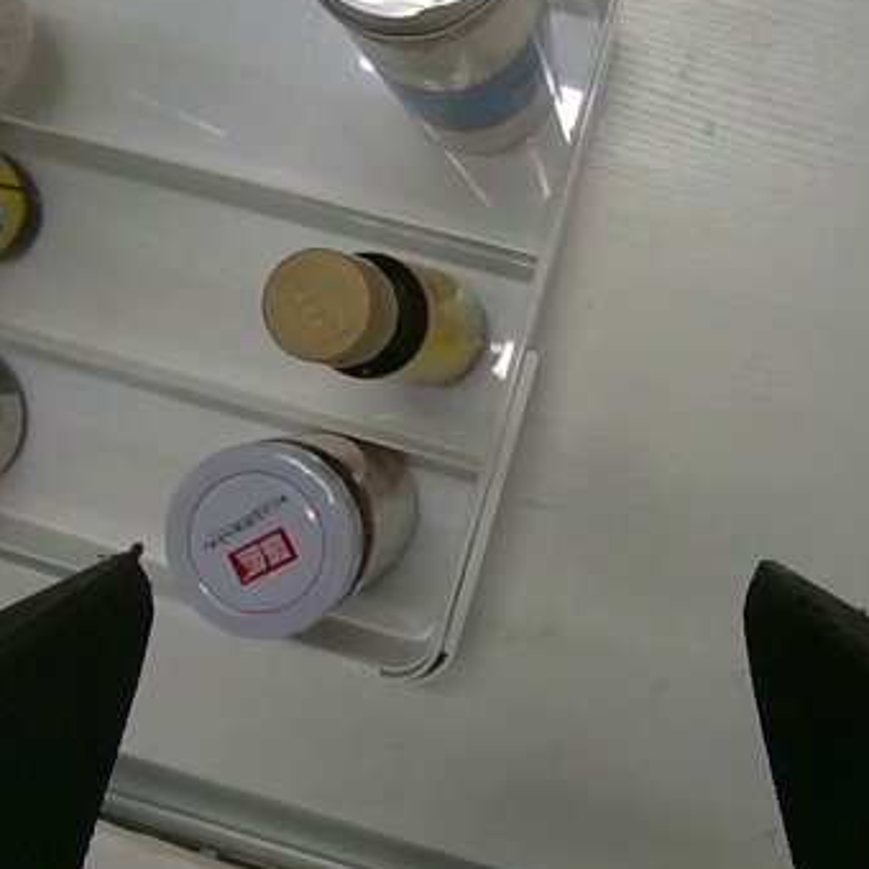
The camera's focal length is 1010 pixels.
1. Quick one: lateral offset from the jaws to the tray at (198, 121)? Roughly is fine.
11 centimeters left
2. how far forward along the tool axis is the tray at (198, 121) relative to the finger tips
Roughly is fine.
27 centimeters
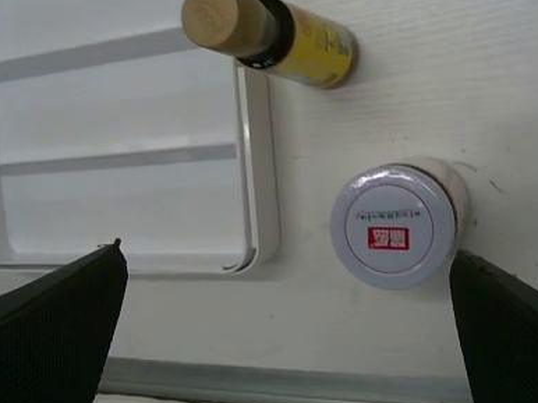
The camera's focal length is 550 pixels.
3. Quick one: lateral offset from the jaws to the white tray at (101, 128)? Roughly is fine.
16 centimeters left
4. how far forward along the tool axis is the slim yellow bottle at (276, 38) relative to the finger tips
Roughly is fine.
14 centimeters
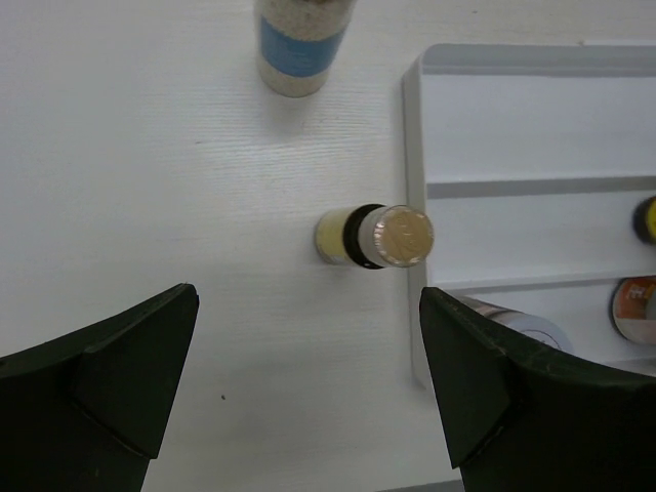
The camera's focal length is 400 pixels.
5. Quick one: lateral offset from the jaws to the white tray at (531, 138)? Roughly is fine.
18 centimeters right
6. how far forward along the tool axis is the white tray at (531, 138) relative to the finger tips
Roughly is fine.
21 centimeters
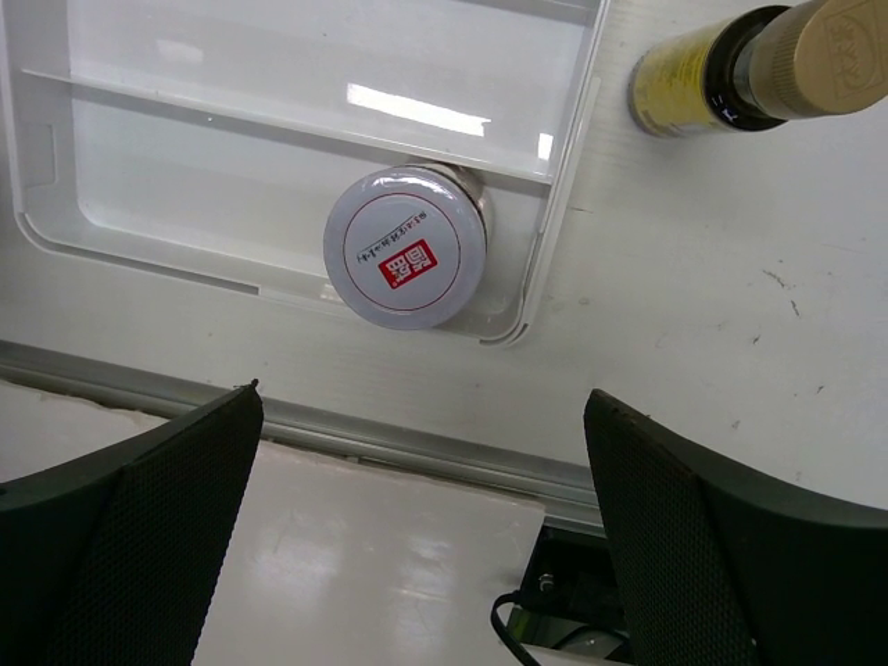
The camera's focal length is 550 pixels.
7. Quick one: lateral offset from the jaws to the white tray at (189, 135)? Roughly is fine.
13 centimeters left
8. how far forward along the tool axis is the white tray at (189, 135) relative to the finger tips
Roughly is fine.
19 centimeters
